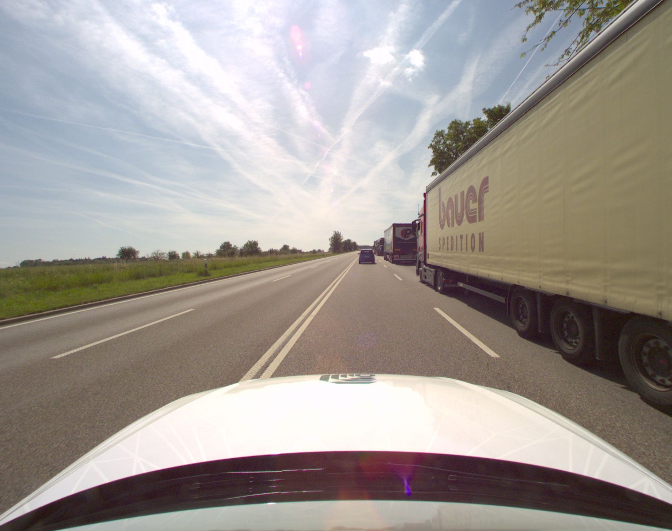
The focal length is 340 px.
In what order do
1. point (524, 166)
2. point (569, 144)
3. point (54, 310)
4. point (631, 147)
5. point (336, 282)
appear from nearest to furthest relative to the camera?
1. point (631, 147)
2. point (569, 144)
3. point (524, 166)
4. point (54, 310)
5. point (336, 282)

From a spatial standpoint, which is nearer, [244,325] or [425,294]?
[244,325]

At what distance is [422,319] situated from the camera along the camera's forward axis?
24.3 feet

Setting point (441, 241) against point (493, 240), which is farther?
point (441, 241)

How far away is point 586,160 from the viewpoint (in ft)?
12.9

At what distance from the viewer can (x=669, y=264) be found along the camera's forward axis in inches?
116

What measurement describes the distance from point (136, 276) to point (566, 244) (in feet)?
54.1

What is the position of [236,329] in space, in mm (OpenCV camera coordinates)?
(-1922, 1207, 6733)

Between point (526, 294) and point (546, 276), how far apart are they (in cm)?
78

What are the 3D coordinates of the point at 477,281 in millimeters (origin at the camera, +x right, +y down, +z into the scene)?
(3898, 427, 9290)

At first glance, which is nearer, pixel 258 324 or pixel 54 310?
pixel 258 324

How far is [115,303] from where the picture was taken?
10.8 metres

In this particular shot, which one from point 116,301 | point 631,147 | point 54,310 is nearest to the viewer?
point 631,147

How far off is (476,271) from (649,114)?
196 inches

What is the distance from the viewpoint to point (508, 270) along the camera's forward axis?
6.18 m

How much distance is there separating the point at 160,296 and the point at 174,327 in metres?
6.09

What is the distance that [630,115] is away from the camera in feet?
10.6

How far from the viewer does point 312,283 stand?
52.4 feet

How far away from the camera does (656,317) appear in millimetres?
3122

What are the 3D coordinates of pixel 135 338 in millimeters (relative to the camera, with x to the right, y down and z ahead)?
(-3541, 1269, 6206)

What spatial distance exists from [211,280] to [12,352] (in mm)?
12334

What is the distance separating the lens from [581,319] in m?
4.30

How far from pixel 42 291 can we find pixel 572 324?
13616mm
